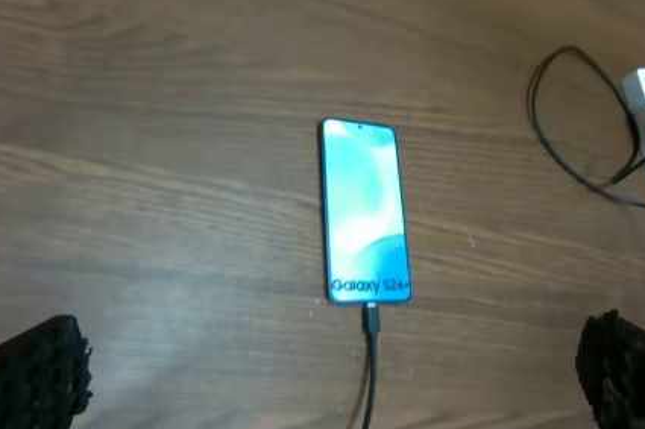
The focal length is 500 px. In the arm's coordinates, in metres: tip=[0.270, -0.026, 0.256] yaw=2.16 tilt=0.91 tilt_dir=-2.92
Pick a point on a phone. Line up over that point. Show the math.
Phone: at (368, 246)
Where the gripper would land: (145, 354)
Offset right in the image ≈ 0.164 m
Offset up in the image ≈ 0.087 m
Image right, in the arm's axes = (cos(yaw), sin(yaw)) = (cos(2.16), sin(2.16)) = (-0.556, 0.831)
Image up, in the arm's axes = (-sin(yaw), cos(yaw)) = (-0.831, -0.556)
Move = offset right · image right + offset up · image up = 0.164 · (-0.556, 0.831) + 0.087 · (-0.831, -0.556) = (-0.163, 0.088) m
Goal = tip + move = (0.270, -0.026) + (-0.163, 0.088) = (0.107, 0.062) m
Length of the move = √((-0.163)² + 0.088²) = 0.185 m
Already lined up (within 0.02 m)? 0.185 ≥ 0.02, so no
